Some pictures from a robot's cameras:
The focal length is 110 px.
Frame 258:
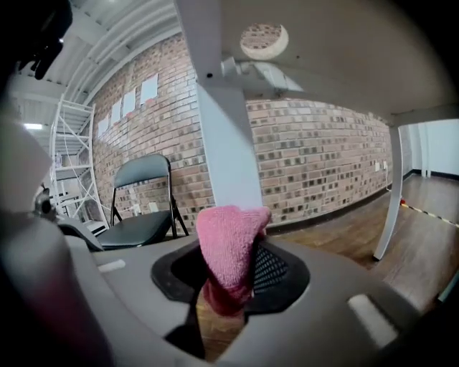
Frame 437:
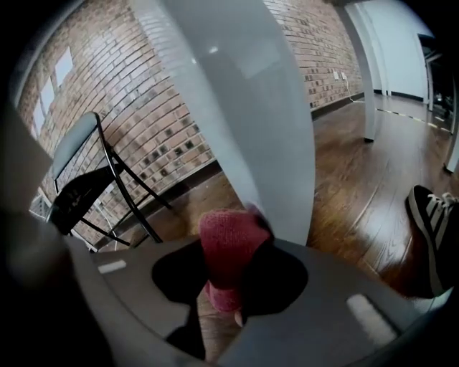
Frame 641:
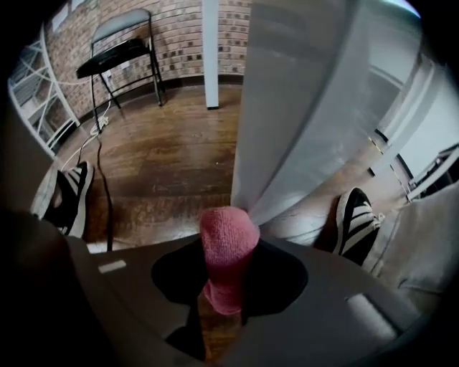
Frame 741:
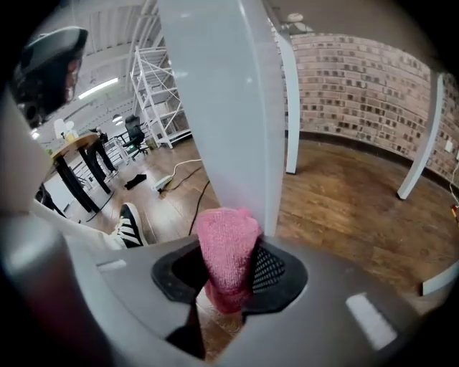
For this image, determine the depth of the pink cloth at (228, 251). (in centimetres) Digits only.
7.2
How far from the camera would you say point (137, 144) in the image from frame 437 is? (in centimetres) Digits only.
51.2
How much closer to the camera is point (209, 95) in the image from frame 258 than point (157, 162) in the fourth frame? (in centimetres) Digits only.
125.2
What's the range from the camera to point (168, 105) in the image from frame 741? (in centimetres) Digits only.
208.9
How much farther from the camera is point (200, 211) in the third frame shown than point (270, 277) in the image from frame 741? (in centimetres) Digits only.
12.6
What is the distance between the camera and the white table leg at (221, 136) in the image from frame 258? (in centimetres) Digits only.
10.7
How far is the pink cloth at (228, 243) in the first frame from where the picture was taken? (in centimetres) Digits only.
7.0
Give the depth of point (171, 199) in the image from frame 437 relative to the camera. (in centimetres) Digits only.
72.3
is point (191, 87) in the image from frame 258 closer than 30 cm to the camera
No.
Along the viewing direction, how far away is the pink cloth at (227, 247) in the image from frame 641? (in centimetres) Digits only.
6.8
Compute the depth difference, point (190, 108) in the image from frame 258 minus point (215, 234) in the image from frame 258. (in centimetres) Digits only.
65.1
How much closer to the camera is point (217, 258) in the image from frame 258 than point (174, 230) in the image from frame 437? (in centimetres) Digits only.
39.8
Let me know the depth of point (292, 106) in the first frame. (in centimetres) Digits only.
66.9
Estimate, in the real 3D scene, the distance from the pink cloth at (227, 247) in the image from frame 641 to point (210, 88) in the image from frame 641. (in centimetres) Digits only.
53.3
